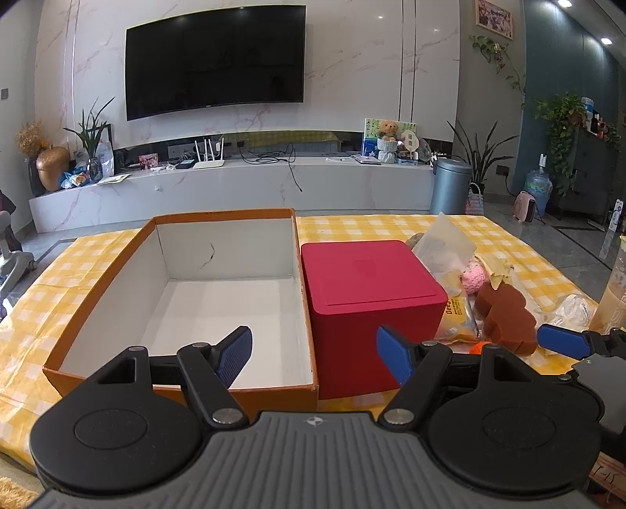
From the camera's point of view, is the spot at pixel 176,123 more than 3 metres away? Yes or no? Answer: no
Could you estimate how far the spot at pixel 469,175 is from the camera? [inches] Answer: 64.1 inches or so.
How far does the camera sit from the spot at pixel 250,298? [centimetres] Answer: Depth: 41.1 centimetres.
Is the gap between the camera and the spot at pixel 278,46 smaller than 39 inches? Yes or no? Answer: no
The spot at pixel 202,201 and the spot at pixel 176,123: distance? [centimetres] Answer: Roughly 60.3 centimetres.
